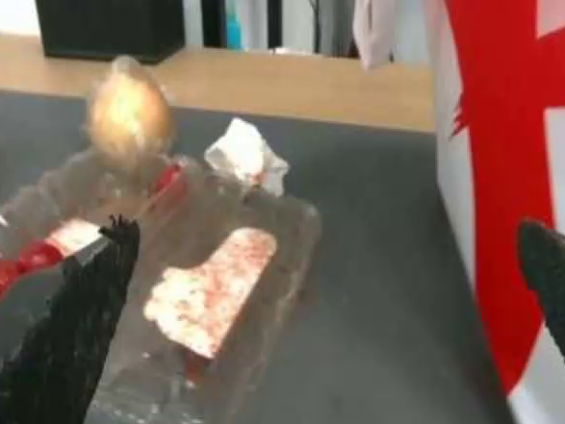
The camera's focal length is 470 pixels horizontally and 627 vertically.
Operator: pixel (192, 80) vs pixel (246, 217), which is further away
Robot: pixel (192, 80)
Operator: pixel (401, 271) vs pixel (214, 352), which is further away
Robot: pixel (401, 271)
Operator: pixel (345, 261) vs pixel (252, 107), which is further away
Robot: pixel (252, 107)
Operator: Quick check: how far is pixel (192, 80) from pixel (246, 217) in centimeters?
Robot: 36.1
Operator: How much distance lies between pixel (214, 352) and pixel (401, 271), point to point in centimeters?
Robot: 14.0
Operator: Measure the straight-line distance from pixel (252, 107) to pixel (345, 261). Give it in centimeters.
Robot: 30.6
